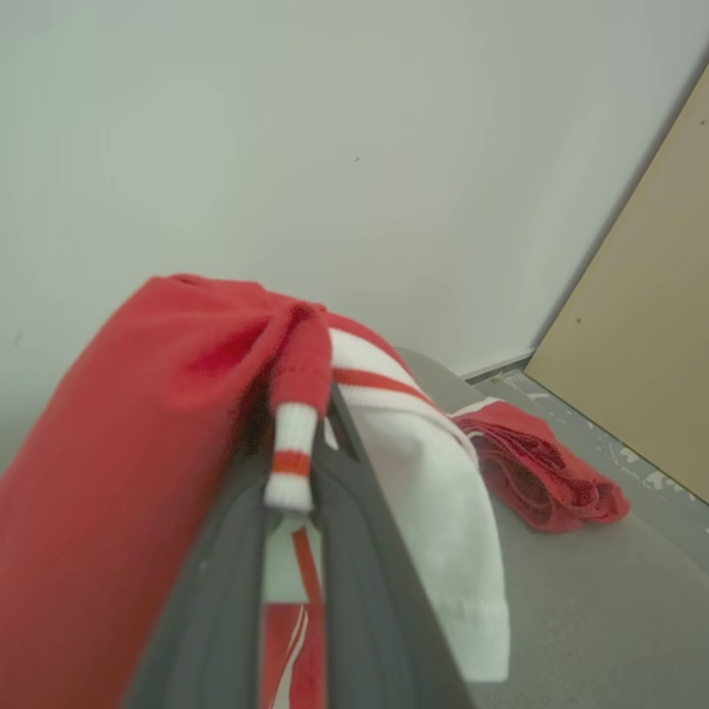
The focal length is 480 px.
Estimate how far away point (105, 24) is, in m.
0.364
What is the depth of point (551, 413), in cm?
128.0
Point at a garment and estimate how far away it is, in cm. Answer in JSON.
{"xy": [540, 479], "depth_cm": 40.8}
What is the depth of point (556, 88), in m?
0.741
